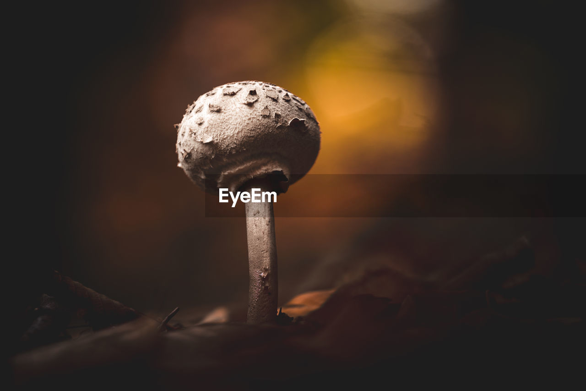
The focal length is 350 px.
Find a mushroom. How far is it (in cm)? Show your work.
Pixel: (248, 162)
Endpoints: (241, 81), (269, 321)
Size in the image = sqrt((269 - 241)^2 + (321 - 81)^2) = 242 px
Actual size ≈ 9.9 cm
Depth = focal length * actual size / size in the image = 350 * 9.9 / 242 = 14.3 cm
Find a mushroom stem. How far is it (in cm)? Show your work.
Pixel: (262, 261)
Endpoints: (258, 185), (263, 322)
Size in the image = sqrt((263 - 258)^2 + (322 - 185)^2) = 137 px
Actual size ≈ 5.8 cm
Depth = focal length * actual size / size in the image = 350 * 5.8 / 137 = 14.8 cm
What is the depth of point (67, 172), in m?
0.208
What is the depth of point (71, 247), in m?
0.206
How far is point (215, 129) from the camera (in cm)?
13.5
